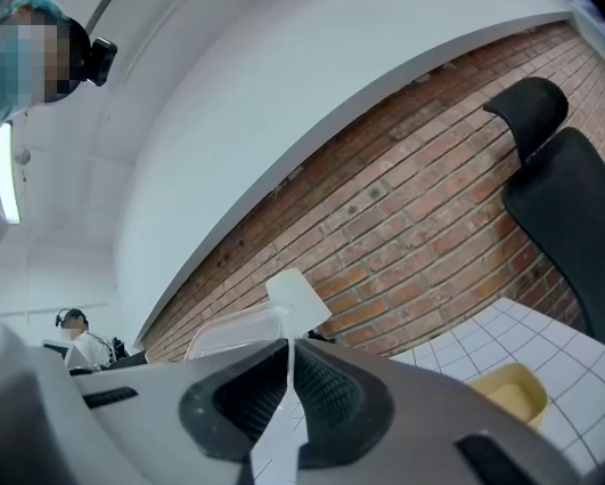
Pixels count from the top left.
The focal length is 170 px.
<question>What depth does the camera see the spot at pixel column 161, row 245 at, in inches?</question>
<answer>~32.6 in</answer>
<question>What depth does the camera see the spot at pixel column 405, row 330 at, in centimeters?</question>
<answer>~43.9 cm</answer>
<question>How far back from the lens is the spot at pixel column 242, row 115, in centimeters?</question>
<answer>~59.5 cm</answer>
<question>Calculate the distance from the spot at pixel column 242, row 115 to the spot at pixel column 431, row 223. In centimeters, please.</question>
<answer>~77.0 cm</answer>
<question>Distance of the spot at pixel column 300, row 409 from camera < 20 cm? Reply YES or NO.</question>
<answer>NO</answer>
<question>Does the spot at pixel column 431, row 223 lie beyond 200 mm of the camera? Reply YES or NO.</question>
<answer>YES</answer>
